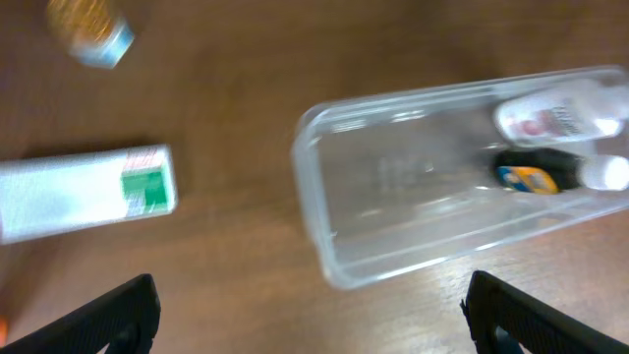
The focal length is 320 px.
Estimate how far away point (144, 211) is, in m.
0.26
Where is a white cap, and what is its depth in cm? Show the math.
Location: (603, 170)
Endpoints: (603, 155), (603, 190)
Apparent size = 190 − 155 = 35 px
True size ≈ 3.0 cm
Distance from the camera = focal length × true size ÷ apparent size = 320 × 3.0 ÷ 35 = 27.4 cm
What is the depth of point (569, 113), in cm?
28.0
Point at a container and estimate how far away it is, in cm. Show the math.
Location: (66, 193)
Endpoints: (81, 154), (89, 226)
Apparent size = √((89 − 81)² + (226 − 154)²) = 72 px
True size ≈ 5.8 cm
Distance from the camera = focal length × true size ÷ apparent size = 320 × 5.8 ÷ 72 = 25.8 cm
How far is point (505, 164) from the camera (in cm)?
35.4
